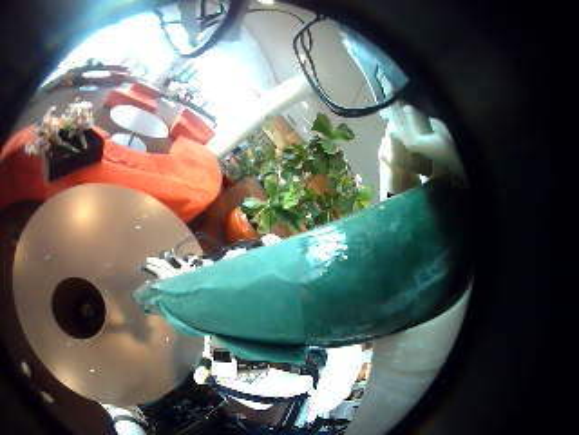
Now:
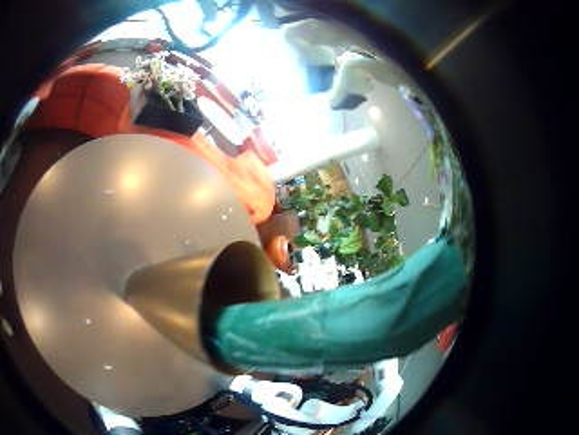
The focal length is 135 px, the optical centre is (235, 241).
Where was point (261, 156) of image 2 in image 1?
[196, 137]
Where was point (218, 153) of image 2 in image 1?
[143, 156]
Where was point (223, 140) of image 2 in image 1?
[149, 139]
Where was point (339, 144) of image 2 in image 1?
[270, 99]
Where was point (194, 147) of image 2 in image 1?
[106, 171]
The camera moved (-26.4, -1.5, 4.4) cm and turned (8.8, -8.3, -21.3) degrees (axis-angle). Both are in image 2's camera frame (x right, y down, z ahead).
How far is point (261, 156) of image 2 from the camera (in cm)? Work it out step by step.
Same point in image 1: (196, 137)
Lens distortion: too large to triangulate
Estimated depth ≈ 275.2 cm
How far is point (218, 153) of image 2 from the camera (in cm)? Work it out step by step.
Same point in image 1: (143, 156)
Lens distortion: too large to triangulate
Estimated depth ≈ 129.6 cm
